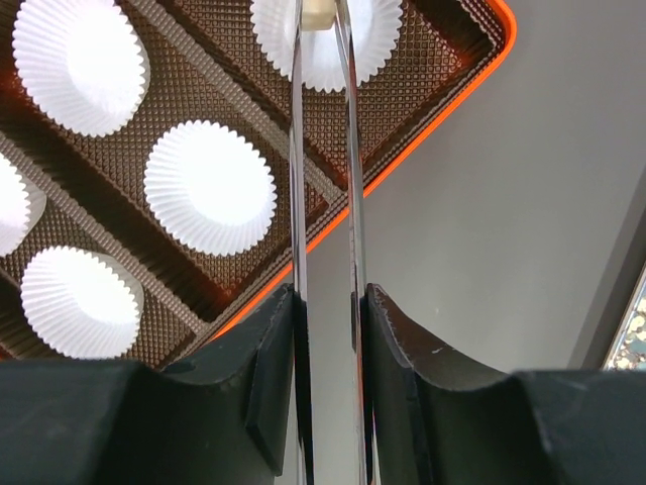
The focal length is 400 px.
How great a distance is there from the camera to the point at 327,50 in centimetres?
19.3

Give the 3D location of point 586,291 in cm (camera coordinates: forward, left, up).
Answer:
(23.9, -15.9, -3.0)

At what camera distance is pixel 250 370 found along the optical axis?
0.073 meters

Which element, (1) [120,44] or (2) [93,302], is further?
(2) [93,302]

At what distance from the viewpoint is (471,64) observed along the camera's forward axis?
197 mm

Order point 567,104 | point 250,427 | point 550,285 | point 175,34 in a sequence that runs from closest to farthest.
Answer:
point 250,427, point 175,34, point 567,104, point 550,285

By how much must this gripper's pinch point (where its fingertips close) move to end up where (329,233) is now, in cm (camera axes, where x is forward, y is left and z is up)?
(9.6, 0.0, 2.5)

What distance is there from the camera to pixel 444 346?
8.8 cm

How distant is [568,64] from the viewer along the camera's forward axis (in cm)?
21.2

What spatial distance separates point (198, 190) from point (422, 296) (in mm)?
149

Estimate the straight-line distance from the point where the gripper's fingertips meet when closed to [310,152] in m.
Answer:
0.098

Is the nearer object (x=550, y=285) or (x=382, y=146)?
(x=382, y=146)

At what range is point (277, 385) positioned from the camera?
8.4 centimetres

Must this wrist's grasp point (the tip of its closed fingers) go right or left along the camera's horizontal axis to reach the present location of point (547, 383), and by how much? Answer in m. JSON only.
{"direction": "right", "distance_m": 0.017}

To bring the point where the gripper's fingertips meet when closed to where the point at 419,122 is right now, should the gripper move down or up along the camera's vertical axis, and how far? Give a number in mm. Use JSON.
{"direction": "up", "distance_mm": 74}

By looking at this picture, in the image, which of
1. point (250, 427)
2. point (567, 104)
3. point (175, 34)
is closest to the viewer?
point (250, 427)

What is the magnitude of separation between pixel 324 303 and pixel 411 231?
2.84 inches

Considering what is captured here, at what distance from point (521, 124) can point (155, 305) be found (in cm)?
24.4

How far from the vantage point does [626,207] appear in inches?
8.89

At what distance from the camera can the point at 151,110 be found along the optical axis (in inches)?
8.77

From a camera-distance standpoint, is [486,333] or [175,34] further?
[486,333]

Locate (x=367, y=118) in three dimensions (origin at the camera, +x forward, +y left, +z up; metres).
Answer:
(0.217, -0.022, 0.068)

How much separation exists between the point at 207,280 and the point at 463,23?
7.66 inches

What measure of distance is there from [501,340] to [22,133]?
30.5cm

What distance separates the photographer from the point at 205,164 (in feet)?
0.674

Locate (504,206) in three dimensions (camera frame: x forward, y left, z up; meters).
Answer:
(0.233, -0.104, 0.022)
